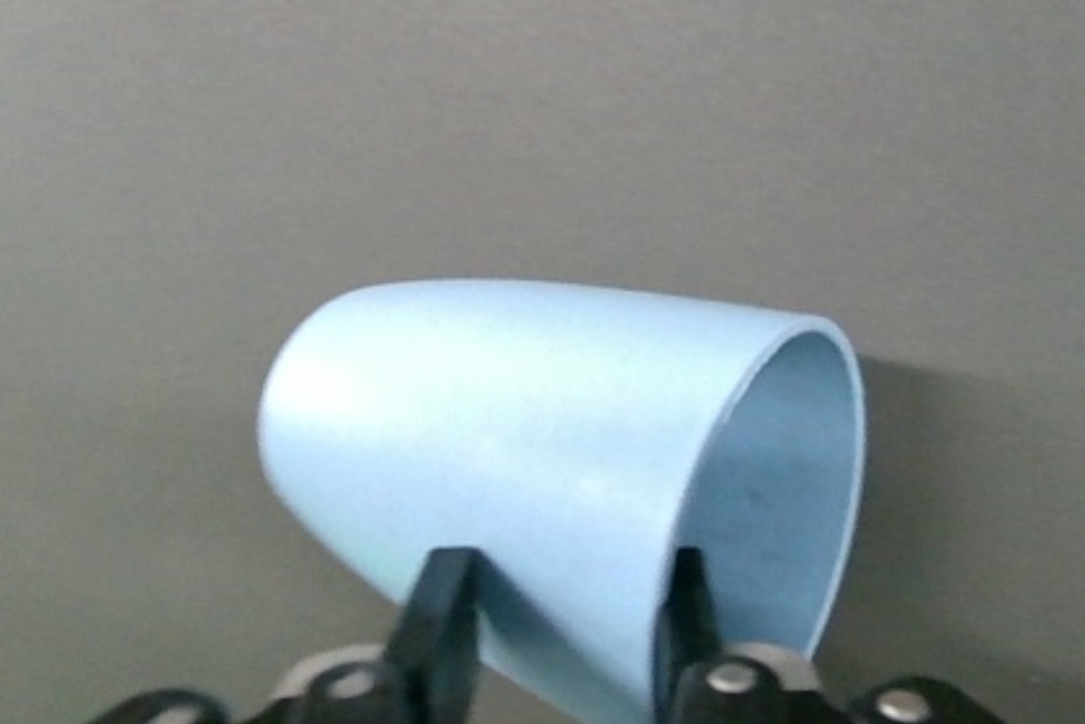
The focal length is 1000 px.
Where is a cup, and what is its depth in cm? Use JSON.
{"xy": [581, 434], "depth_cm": 14.8}
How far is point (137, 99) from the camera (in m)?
0.28
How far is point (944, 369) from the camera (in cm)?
19.6
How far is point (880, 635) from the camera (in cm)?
20.2
